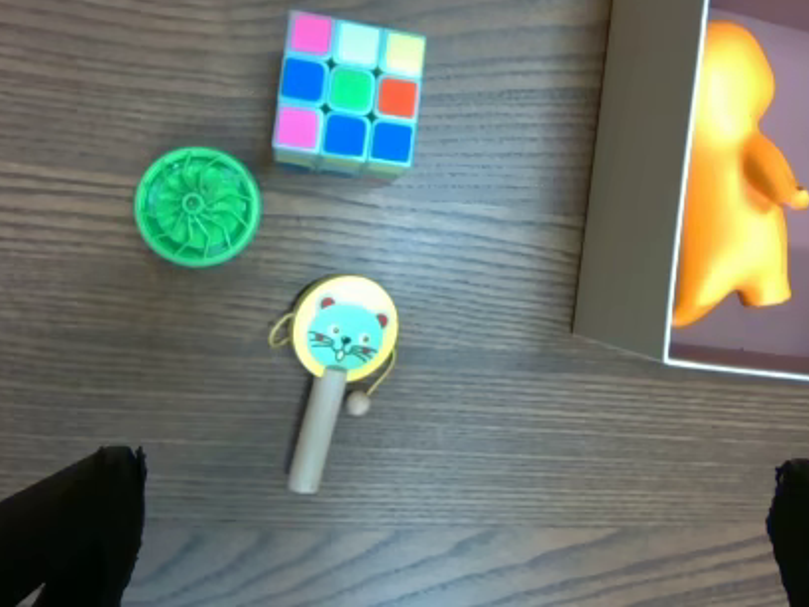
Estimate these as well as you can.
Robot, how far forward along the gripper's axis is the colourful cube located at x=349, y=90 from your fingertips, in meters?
To be level with the colourful cube located at x=349, y=90, the gripper must still advance 0.188 m.
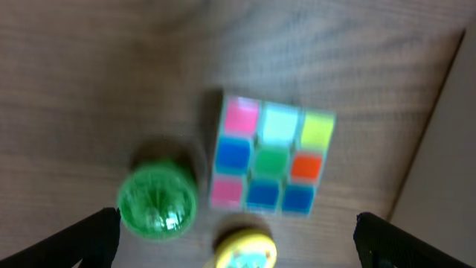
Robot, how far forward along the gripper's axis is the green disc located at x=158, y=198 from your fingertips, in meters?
To be level with the green disc located at x=158, y=198, the gripper must still advance 0.050 m.
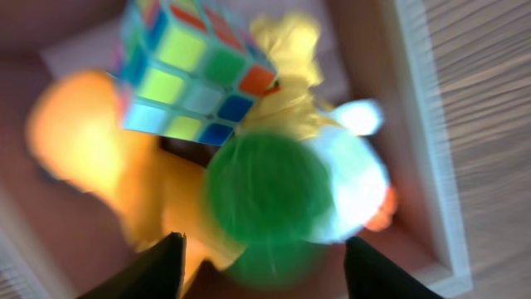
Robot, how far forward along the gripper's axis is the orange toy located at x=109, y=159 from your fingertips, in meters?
To be level with the orange toy located at x=109, y=159, the gripper must still advance 0.051 m.
